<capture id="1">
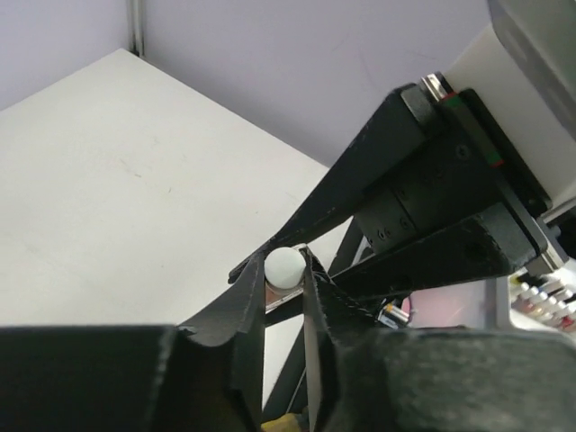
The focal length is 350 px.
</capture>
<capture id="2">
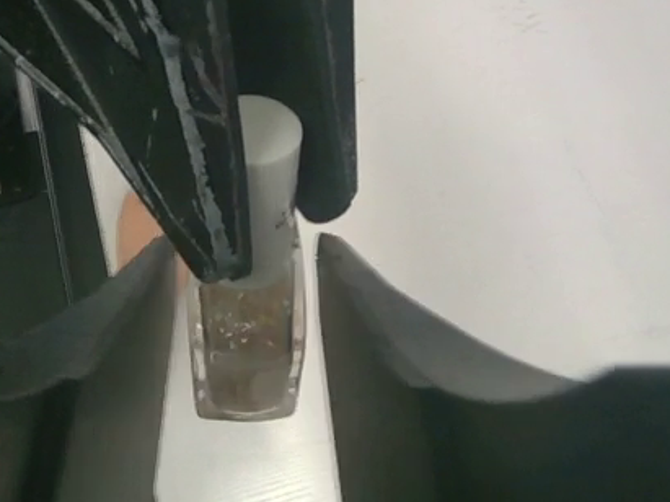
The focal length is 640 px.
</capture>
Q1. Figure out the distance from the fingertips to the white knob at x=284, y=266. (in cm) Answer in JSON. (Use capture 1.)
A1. {"estimate_cm": 1.3}

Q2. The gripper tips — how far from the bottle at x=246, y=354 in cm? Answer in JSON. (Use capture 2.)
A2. {"estimate_cm": 3.6}

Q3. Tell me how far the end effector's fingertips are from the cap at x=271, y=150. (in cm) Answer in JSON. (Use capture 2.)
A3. {"estimate_cm": 6.6}

